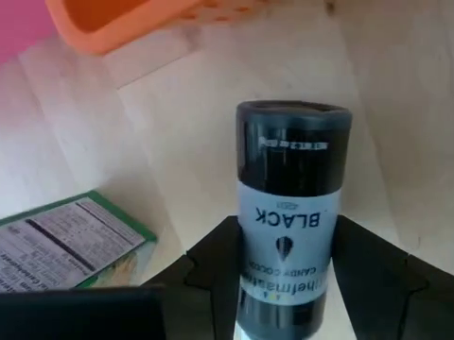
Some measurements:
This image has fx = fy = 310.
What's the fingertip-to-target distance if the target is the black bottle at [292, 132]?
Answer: about 46mm
